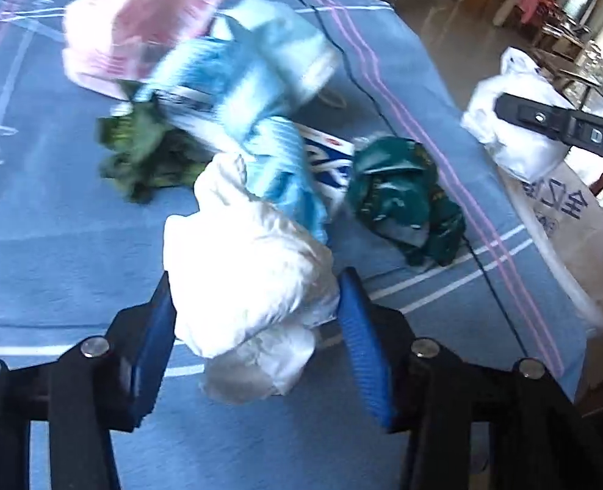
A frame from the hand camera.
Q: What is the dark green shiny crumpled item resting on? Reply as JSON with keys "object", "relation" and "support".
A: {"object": "dark green shiny crumpled item", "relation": "on", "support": "blue cloth with lines"}
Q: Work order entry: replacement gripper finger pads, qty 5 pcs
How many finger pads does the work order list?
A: 5 pcs
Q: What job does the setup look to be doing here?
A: It looks like crumpled wrappers and other litter are being picked up off a cloth-covered surface.
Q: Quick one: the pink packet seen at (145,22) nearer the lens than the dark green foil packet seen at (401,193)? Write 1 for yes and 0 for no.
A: 0
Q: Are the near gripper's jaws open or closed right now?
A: The jaws are open, set apart on either side of a crumpled white item.
